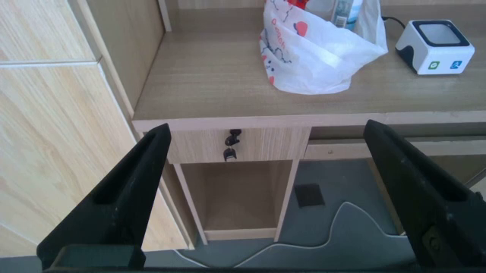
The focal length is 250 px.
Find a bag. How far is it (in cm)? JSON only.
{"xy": [315, 53], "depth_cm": 39.9}
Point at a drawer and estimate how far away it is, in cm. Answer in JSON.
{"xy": [237, 147], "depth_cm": 49.1}
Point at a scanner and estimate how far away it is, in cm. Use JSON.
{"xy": [434, 47], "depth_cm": 46.3}
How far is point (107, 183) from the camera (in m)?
0.09
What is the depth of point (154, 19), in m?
0.54
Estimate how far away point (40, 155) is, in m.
0.47
